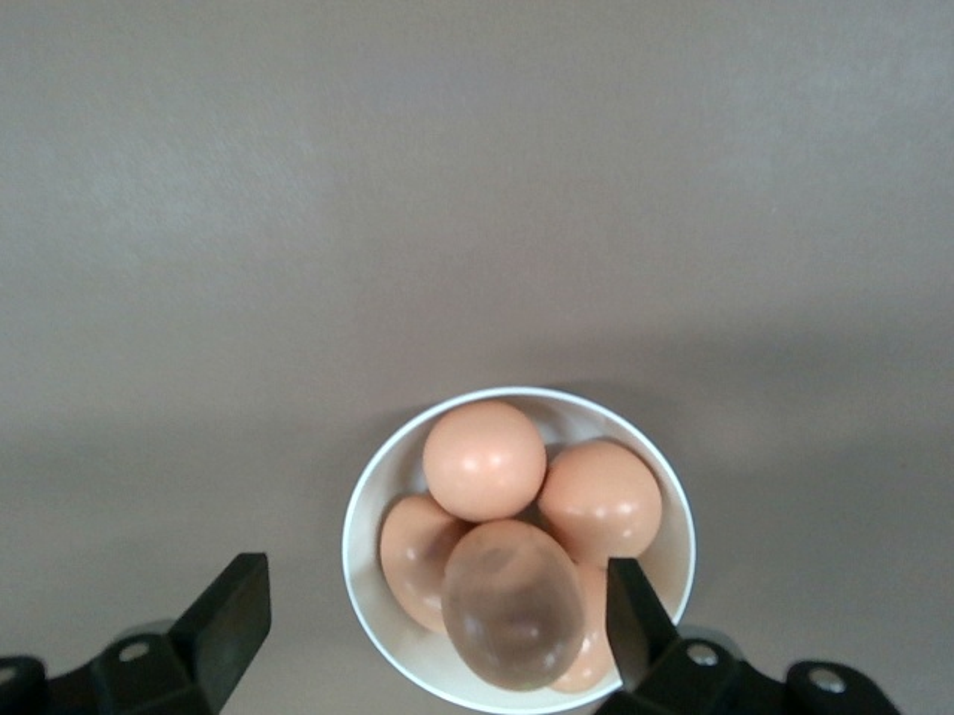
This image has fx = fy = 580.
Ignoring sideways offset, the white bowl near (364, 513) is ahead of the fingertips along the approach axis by 40 mm.
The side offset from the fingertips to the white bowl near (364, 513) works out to 30 mm left.
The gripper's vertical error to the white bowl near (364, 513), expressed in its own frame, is 1 mm up.
